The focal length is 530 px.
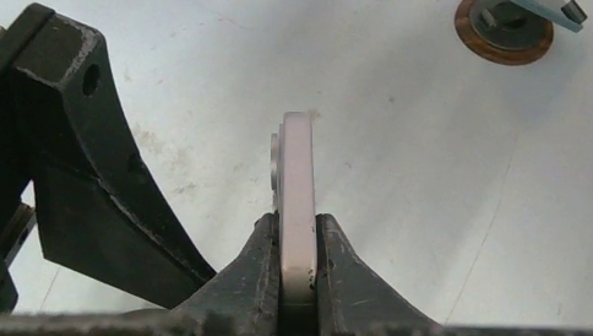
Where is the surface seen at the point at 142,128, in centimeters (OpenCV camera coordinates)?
(-12.9, -3.3, 44.3)

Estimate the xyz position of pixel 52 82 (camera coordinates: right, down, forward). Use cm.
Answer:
(-5.1, -1.8, 11.0)

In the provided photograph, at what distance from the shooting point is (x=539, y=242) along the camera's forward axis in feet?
1.323

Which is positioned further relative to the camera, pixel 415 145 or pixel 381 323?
pixel 415 145

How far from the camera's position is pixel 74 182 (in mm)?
132

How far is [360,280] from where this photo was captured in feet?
0.319

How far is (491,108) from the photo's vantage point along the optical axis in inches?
18.12

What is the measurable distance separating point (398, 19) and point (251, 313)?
0.469m

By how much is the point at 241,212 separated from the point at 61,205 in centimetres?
26.7

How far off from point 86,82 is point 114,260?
0.210 feet

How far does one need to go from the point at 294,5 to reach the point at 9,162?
16.66 inches

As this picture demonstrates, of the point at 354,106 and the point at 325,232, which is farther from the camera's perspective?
the point at 354,106

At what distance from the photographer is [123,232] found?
147 mm

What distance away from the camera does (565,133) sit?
45.1 centimetres

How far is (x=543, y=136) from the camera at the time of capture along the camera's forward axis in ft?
1.472

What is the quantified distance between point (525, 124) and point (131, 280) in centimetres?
38.5

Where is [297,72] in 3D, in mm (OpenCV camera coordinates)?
(1, -85, 474)

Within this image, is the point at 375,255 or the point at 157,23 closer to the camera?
the point at 375,255

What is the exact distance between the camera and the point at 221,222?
40.5 cm

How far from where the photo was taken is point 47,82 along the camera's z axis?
110 mm

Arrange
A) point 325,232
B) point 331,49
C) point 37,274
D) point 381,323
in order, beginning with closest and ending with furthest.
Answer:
point 381,323 < point 325,232 < point 37,274 < point 331,49

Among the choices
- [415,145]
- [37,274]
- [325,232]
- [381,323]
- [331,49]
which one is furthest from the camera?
[331,49]

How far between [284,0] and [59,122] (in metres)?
0.429
